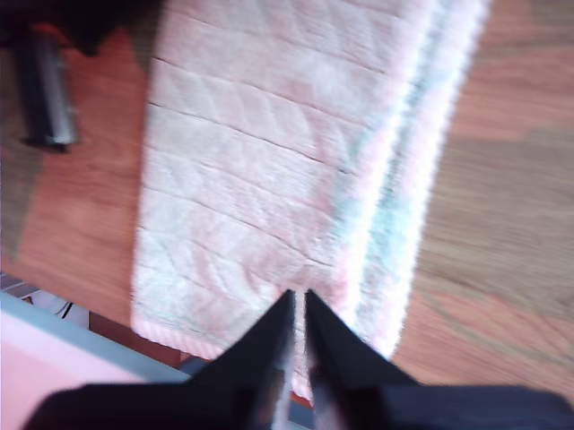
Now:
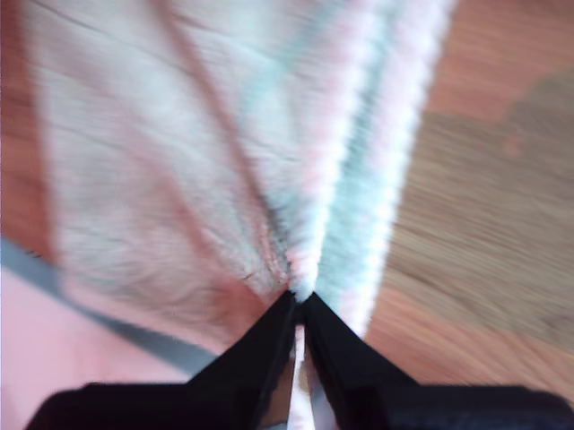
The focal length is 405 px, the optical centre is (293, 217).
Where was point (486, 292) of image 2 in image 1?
[513, 284]
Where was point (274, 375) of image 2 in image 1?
on the gripper
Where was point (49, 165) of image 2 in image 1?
[139, 223]
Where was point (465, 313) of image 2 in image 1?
[499, 305]
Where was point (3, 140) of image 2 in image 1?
[95, 206]
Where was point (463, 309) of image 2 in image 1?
[497, 302]
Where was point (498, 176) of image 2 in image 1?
[510, 193]
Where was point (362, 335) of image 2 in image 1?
[416, 341]
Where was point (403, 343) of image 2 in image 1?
[451, 342]
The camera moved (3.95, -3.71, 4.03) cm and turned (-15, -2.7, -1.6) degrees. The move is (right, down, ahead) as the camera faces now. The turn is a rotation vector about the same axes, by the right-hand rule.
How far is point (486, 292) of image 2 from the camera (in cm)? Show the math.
Same point in image 1: (513, 284)
Lens distortion: small
Without the rotation = (513, 284) rotated by (15, 2.7, 1.6) degrees = (535, 184)
Disparity in y = 184 − 292 = -108 px
Pixels from centre = 184 − 217 = -33 px
Depth = (focal length × move down − pixels from centre × move ahead) ÷ disparity = (405 × (-3.71) − (-33) × 4.03) ÷ (-108) = (-1502.55 − (-132.99)) ÷ (-108) = -1369.56 ÷ (-108) = 12.7 cm
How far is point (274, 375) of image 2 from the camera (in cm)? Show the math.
Same point in image 1: it moves with the camera, so can't triangulate
Depth by eye ≈ 8.7 cm
